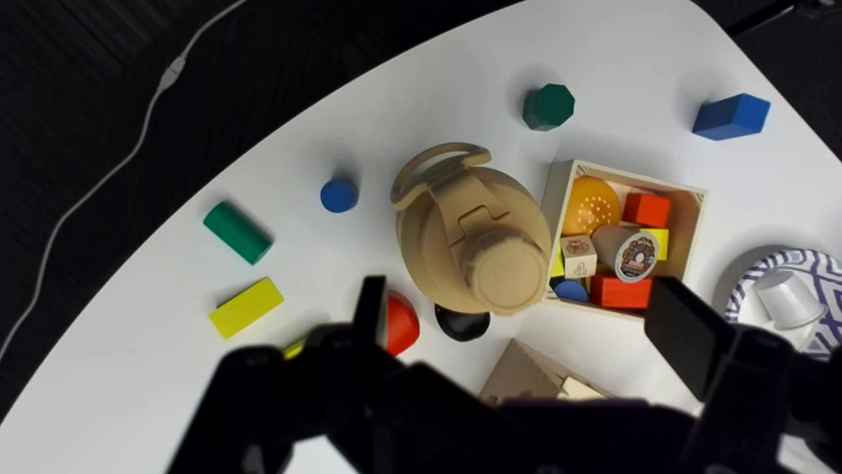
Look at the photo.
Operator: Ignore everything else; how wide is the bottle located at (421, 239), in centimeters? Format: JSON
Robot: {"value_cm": 8.4}
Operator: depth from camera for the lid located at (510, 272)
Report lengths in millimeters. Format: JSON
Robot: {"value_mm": 230}
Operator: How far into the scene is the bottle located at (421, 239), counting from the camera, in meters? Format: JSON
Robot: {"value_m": 0.266}
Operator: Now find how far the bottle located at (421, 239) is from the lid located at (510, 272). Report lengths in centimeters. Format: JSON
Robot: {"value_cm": 5.8}
